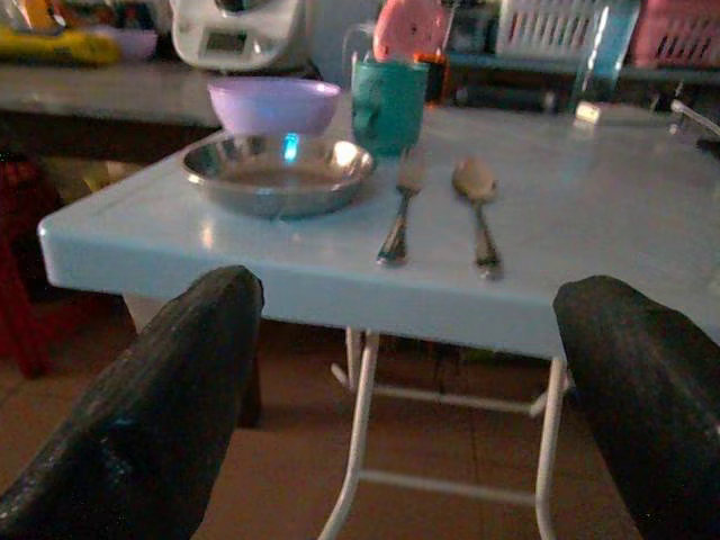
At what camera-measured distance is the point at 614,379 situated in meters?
0.077

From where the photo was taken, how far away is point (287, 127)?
0.462 metres

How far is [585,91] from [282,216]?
2.507 feet

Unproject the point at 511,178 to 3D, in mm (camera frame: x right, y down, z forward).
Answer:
(155, -90, 479)

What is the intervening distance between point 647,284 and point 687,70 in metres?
0.800

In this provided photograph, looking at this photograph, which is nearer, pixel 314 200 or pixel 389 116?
pixel 314 200

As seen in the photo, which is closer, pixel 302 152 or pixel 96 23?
pixel 302 152

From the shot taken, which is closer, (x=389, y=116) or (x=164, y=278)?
(x=164, y=278)

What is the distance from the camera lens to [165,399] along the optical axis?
0.202 ft

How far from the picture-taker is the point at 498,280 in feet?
0.953

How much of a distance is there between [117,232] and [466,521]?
859mm

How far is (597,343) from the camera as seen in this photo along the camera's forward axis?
0.083m

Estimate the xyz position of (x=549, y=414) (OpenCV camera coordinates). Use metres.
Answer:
(0.312, 0.252, 0.766)

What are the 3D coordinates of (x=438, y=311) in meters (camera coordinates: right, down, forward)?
(0.047, 0.029, 0.287)

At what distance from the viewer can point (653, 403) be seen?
68mm

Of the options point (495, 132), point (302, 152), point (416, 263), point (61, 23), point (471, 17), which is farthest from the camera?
point (61, 23)

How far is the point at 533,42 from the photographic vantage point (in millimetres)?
868

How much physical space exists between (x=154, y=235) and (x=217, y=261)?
2.08 inches

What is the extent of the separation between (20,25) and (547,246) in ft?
4.926

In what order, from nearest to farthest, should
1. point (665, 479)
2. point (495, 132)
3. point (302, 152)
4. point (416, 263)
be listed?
point (665, 479) < point (416, 263) < point (302, 152) < point (495, 132)

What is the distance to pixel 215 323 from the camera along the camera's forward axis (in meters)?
0.078

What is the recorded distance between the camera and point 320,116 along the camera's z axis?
465 millimetres

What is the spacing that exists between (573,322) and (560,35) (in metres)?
0.941
